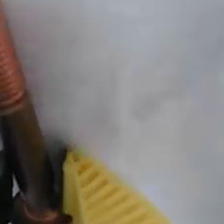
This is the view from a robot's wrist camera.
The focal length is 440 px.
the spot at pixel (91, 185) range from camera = 11.4 cm
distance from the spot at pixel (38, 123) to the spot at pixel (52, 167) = 1.4 cm
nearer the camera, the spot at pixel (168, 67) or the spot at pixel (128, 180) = The spot at pixel (168, 67)
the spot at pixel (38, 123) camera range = 11.2 cm
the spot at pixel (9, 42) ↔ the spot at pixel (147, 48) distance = 3.1 cm
